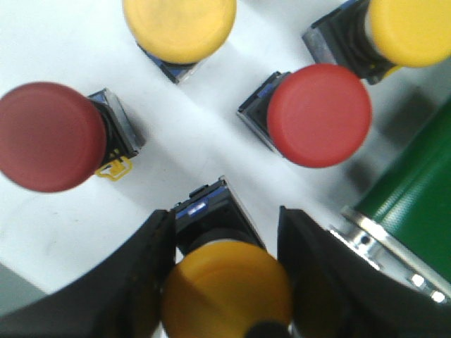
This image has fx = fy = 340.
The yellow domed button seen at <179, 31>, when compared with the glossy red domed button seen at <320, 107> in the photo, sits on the left.
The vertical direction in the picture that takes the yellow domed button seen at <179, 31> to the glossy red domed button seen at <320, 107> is down.
